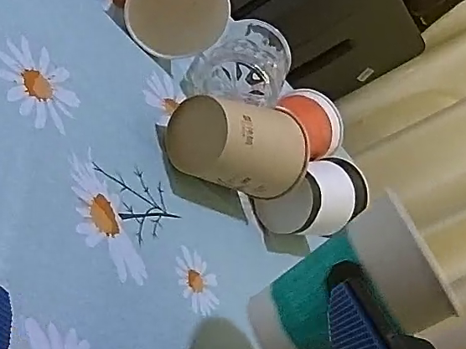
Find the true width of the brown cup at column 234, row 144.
5.5 cm
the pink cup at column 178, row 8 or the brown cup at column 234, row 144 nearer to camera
the brown cup
